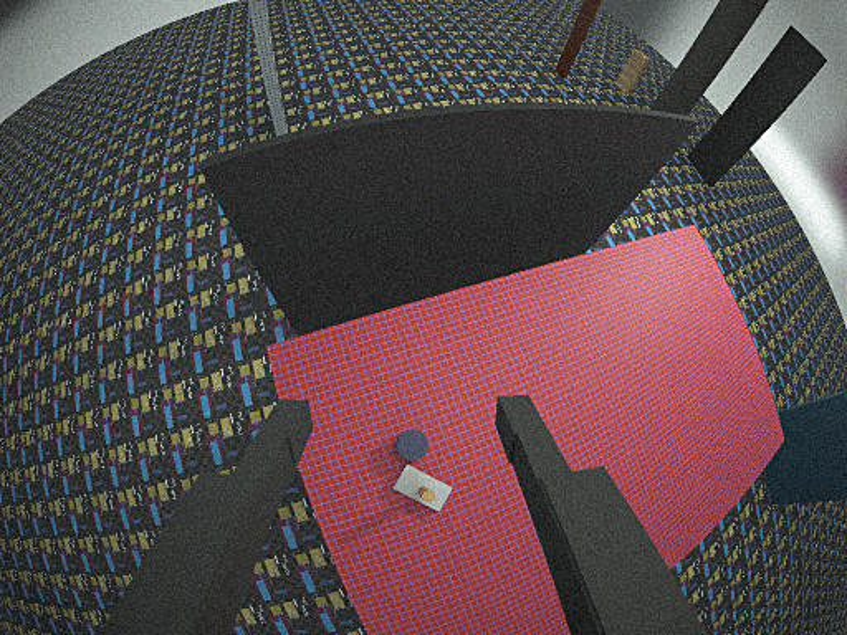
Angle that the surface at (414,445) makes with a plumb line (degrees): 90°
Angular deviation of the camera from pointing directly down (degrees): 22°
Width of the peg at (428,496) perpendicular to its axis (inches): 0.7 inches
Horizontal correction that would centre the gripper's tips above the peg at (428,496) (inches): 4.0 inches
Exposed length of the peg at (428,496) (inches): 2.2 inches
